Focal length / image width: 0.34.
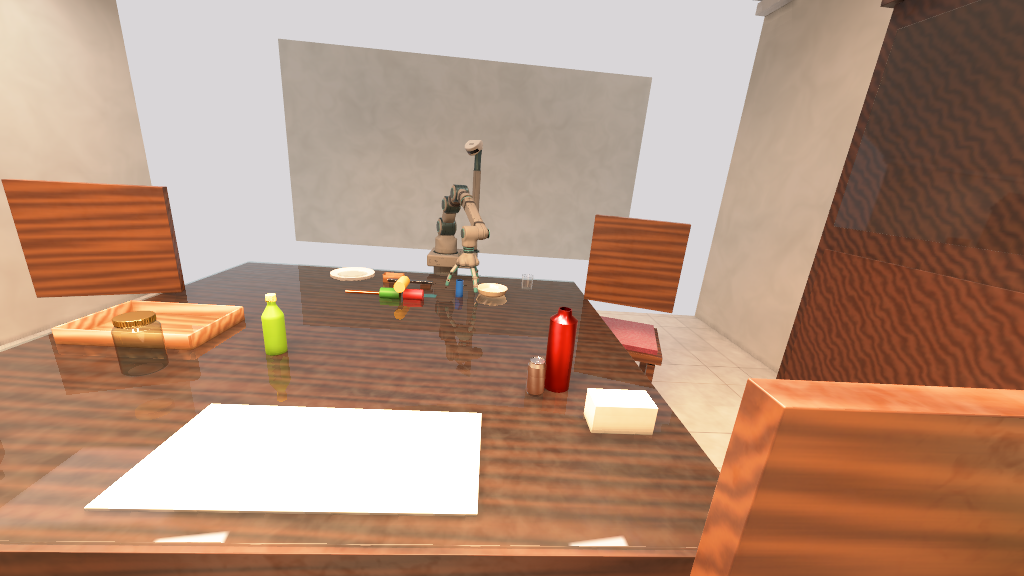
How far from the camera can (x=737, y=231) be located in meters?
3.847

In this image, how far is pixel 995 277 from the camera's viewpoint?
111.0cm

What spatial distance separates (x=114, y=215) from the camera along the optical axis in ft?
5.410

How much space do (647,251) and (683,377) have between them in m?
1.481

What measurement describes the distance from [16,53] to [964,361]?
5.521 m

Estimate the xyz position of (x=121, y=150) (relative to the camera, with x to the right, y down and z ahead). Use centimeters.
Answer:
(-362.9, -127.8, 346.2)

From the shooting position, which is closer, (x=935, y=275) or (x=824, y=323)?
(x=935, y=275)

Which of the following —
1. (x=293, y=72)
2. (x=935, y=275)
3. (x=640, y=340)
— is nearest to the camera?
(x=935, y=275)

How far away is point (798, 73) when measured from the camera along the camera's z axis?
10.457 ft

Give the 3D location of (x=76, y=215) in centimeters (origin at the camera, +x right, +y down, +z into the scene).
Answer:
(-187.2, -31.2, 160.2)

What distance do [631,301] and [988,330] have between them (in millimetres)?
1275

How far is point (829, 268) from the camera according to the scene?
1637mm

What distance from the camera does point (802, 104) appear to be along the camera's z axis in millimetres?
3127

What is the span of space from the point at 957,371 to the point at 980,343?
109 mm

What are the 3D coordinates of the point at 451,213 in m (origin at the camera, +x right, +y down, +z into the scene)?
(-0.400, -0.492, 2.462)

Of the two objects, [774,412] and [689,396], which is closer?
[774,412]

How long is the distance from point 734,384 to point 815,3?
3188mm

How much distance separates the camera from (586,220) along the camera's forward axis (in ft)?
23.083

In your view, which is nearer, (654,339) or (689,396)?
(654,339)

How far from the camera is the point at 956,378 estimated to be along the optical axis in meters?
1.179

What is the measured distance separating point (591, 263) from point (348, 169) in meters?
5.845

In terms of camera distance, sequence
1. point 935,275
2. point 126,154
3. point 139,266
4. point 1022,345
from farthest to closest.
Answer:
point 126,154 → point 139,266 → point 935,275 → point 1022,345

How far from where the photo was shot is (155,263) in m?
1.754
